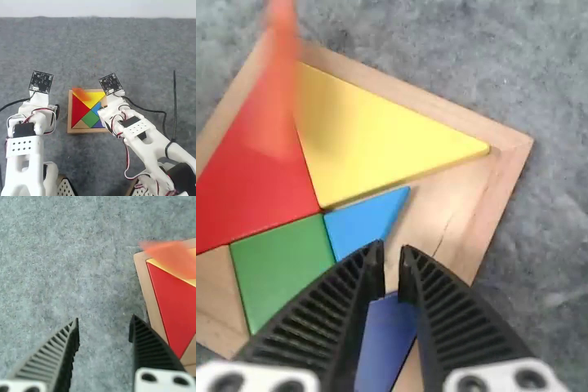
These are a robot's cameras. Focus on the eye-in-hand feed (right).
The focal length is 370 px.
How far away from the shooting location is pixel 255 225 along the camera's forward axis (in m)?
0.152

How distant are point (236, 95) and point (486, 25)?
0.379ft

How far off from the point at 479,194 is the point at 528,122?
0.126 feet

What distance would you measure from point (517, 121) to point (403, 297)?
0.088 meters

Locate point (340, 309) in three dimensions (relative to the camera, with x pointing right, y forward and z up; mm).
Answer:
(-13, 98, -29)

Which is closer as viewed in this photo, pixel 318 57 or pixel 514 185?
pixel 514 185

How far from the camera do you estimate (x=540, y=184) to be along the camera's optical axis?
0.481ft

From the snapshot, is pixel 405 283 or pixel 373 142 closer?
pixel 405 283

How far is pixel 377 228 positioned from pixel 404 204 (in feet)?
0.049

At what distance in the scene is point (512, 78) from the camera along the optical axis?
0.157 m

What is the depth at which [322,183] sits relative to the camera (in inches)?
5.94

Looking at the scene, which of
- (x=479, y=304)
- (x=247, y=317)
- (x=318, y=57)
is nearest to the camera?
(x=479, y=304)

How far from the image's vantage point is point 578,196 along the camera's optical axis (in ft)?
0.473

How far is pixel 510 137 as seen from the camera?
0.148m

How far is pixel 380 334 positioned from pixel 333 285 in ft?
0.130

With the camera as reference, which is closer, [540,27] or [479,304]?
[479,304]

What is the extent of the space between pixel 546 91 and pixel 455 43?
0.147 ft

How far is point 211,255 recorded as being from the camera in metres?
0.152

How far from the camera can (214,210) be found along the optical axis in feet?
0.512

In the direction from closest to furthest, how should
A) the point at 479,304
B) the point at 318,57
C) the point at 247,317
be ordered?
the point at 479,304 < the point at 247,317 < the point at 318,57

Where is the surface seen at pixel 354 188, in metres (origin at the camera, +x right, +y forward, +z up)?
(-0.015, 0.149, 0.003)

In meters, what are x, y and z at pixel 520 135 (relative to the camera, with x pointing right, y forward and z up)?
(0.051, 0.147, 0.025)

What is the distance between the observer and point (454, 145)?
0.148 metres
